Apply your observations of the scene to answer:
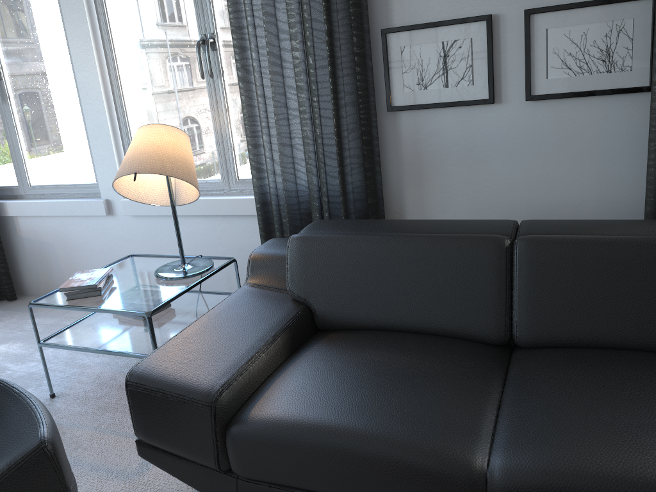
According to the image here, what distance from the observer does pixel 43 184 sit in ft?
10.9

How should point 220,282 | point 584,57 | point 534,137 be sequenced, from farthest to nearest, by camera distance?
1. point 220,282
2. point 534,137
3. point 584,57

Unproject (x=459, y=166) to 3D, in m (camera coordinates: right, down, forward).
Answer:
(0.53, -0.23, 2.31)

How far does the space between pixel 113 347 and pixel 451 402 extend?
4.37 feet

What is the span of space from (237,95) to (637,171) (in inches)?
67.6

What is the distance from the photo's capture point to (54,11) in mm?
2937

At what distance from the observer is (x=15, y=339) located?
2.88 metres

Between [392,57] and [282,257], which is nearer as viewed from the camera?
[282,257]

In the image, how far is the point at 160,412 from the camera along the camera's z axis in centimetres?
147

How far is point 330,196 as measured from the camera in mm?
2419

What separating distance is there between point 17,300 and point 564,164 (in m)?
3.18

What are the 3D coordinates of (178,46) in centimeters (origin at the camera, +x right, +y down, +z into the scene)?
(-72, -85, 272)

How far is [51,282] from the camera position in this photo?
135 inches

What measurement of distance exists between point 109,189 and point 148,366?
5.81 feet

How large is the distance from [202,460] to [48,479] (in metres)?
0.37

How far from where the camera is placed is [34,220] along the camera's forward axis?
3.34m

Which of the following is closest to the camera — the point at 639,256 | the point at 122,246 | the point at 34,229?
the point at 639,256

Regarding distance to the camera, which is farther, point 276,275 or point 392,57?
point 392,57

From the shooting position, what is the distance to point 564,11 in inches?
78.9

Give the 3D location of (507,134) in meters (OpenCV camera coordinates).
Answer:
(0.70, -0.34, 2.20)

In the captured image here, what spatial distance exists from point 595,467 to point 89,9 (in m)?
2.86

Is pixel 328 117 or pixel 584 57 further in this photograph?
pixel 328 117

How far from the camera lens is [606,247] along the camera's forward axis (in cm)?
154
